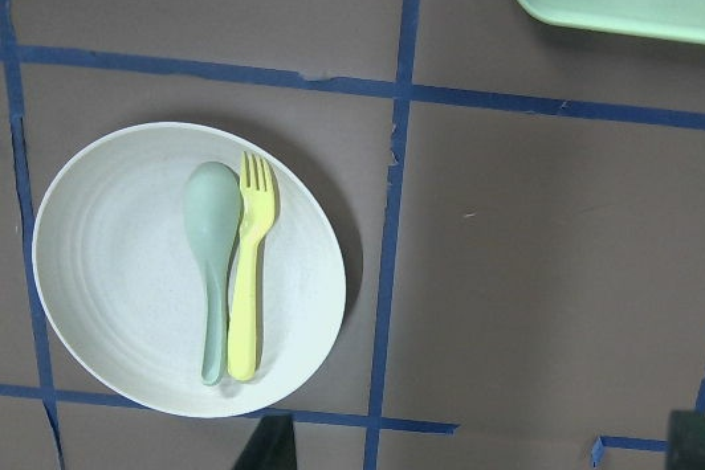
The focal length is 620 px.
> From where this photo was taken, how far away is the round off-white plate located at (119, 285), in centimeters?
about 42.0 centimeters
> Estimate how far the round off-white plate sits to the left or right of the gripper tips. Give it in centimeters.
left 23.1 centimeters
